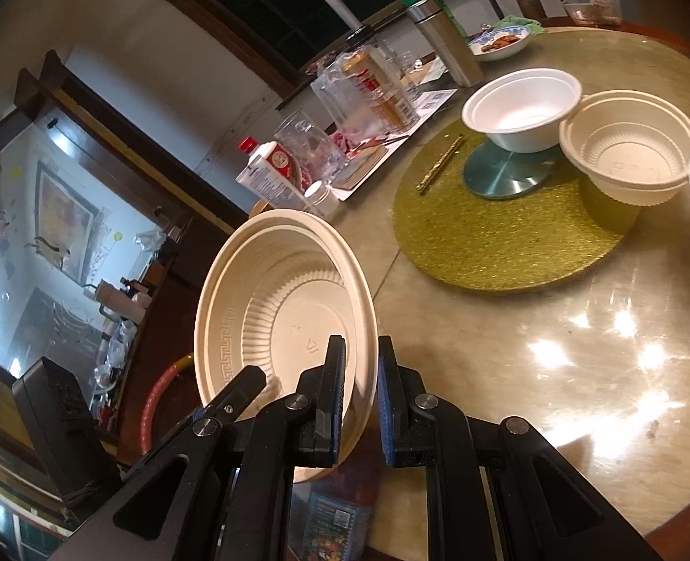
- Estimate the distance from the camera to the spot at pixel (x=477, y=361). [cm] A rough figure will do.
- Around 23 centimetres.
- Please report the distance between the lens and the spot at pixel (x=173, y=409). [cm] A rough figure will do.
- The depth is 94 centimetres.
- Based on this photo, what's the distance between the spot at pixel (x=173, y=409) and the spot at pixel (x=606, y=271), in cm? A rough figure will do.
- Around 128 centimetres.
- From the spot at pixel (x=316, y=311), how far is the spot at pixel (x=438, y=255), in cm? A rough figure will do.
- Approximately 16 centimetres.
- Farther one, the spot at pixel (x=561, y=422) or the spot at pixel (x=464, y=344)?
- Probably the spot at pixel (x=464, y=344).
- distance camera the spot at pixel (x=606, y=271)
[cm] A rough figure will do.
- The depth is 18 centimetres.
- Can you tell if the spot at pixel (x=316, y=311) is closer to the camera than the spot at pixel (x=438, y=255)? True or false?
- true
